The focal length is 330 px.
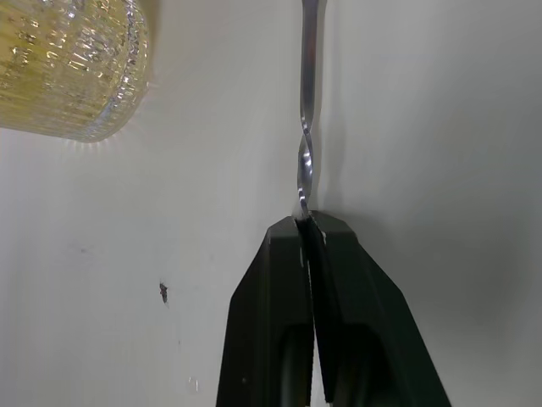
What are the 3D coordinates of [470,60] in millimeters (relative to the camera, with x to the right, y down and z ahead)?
(52, -36, 86)

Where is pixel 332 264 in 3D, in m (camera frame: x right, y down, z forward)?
(0.013, 0.013, 0.069)

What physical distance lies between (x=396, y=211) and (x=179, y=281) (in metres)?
0.08

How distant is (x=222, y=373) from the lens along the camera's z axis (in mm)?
55

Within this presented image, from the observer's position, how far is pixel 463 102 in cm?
8.6

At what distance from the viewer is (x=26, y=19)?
97 millimetres

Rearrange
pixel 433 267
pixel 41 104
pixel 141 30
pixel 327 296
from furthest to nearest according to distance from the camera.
pixel 141 30
pixel 41 104
pixel 433 267
pixel 327 296

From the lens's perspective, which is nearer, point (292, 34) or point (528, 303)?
point (528, 303)

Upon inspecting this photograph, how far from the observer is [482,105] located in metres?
0.09

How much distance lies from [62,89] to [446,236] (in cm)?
12.8

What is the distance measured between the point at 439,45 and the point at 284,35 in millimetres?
45

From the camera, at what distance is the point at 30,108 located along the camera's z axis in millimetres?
110

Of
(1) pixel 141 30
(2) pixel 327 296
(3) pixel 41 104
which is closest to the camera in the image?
(2) pixel 327 296

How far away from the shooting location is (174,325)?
124 mm

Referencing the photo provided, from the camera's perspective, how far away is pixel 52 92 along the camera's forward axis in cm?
11.0

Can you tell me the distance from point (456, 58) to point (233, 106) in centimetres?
6.8

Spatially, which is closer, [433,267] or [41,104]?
[433,267]

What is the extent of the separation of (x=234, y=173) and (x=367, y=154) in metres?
0.04

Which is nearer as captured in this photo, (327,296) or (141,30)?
(327,296)

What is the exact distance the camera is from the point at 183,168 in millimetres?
124

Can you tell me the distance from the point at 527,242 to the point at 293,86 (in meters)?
0.08

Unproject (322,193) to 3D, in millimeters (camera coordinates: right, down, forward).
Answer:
(15, -2, 100)

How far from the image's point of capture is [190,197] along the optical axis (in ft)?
0.40
